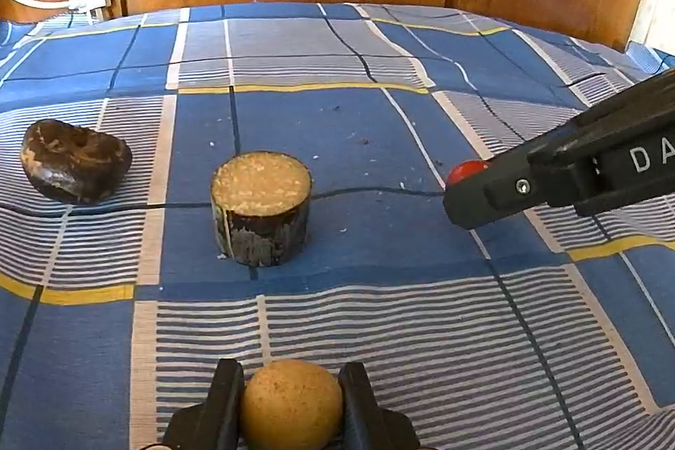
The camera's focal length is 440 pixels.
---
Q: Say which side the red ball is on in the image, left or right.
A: Right
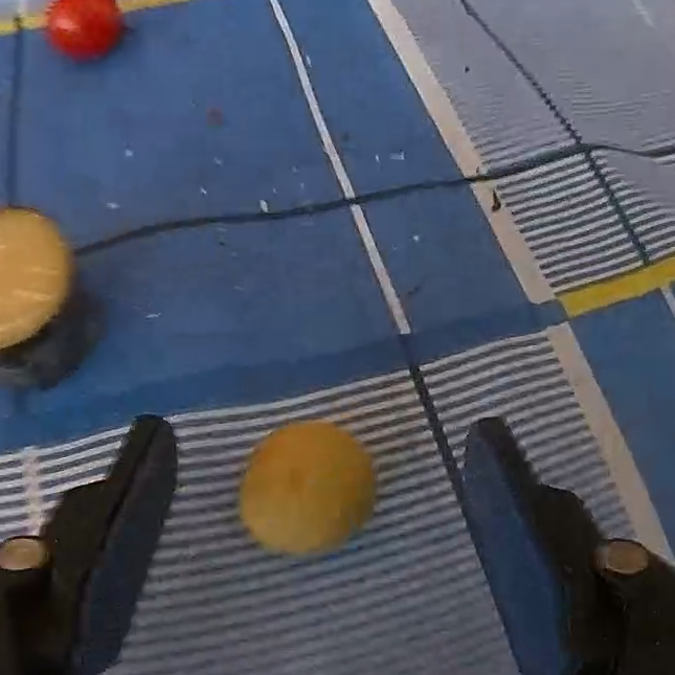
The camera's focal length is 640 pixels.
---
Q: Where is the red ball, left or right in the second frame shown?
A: Left
